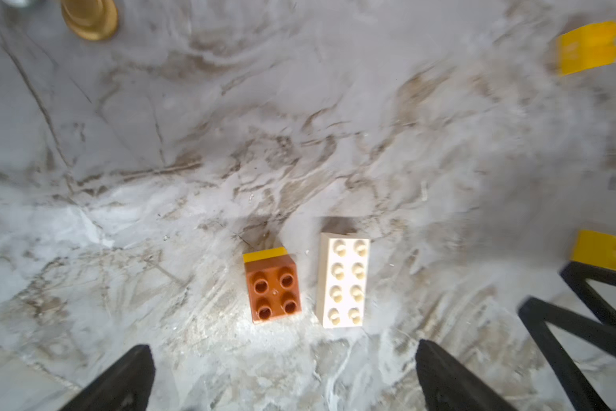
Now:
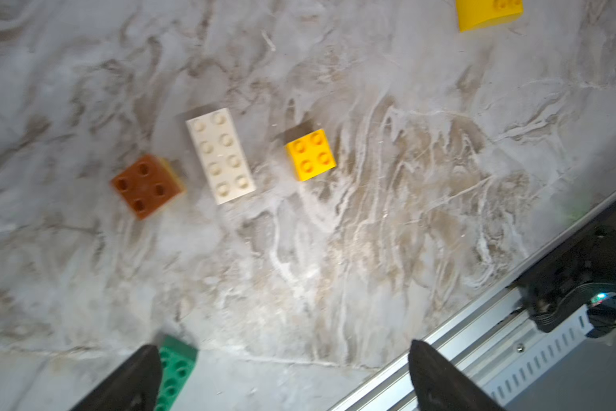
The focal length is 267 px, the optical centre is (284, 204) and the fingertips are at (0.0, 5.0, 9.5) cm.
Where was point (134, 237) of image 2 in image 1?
[217, 309]
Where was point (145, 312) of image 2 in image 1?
[187, 386]
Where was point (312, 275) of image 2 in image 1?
out of view
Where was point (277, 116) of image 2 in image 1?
[398, 258]
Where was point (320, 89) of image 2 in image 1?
[444, 252]
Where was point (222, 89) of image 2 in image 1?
[365, 211]
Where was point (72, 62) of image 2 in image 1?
[252, 121]
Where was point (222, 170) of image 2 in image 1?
[342, 297]
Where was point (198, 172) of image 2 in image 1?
[308, 276]
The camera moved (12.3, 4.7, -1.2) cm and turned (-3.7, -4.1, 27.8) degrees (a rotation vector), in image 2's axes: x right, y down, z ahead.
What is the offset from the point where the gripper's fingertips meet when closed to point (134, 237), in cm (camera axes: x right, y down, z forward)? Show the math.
In image 1: (217, 309)
Lens distortion: small
With the camera's turn undone = (217, 309) rotated by (3.7, 4.1, -27.8) degrees = (288, 303)
Disparity in x = 288 - 134 = 154 px
Pixels from centre = 288 - 284 = 4 px
Depth = (focal length * move right - pixels from centre * move ahead) / disparity = (267 * 12.3 - 4 * (-1.2)) / 154 = (3284.1 - (-4.8)) / 154 = 3288.9 / 154 = 21.4 cm
Right of the camera: about -12.1 cm
Down from the camera: about 2.4 cm
Offset = (right, down, depth) - fingertips = (-12.1, 2.4, 21.4) - (0.0, 5.0, 9.5) = (-12.1, -2.6, 11.9) cm
Would closing now pinch that exact spot? no
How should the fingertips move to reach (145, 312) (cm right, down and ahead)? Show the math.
In image 1: (187, 386)
Lens distortion: small
With the camera's turn undone = (187, 386) rotated by (3.7, 4.1, -27.8) degrees = (297, 379)
Disparity in x = 297 - 145 = 152 px
Pixels from centre = 297 - 284 = 13 px
Depth = (focal length * move right - pixels from centre * move ahead) / disparity = (267 * 12.3 - 13 * (-1.2)) / 152 = (3284.1 - (-15.6)) / 152 = 3299.7 / 152 = 21.7 cm
Right of the camera: about -11.3 cm
Down from the camera: about 8.2 cm
Offset = (right, down, depth) - fingertips = (-11.3, 8.2, 21.7) - (0.0, 5.0, 9.5) = (-11.3, 3.2, 12.2) cm
Would closing now pinch that exact spot? no
